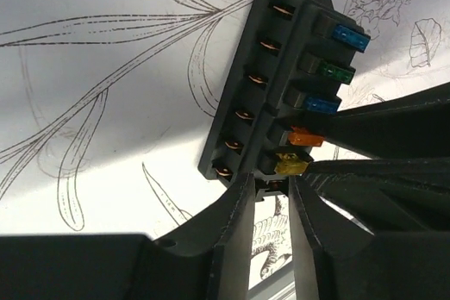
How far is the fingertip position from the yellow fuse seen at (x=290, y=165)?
1.5 cm
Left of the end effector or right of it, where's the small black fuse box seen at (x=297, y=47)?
right
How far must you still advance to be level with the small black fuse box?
3.1 cm
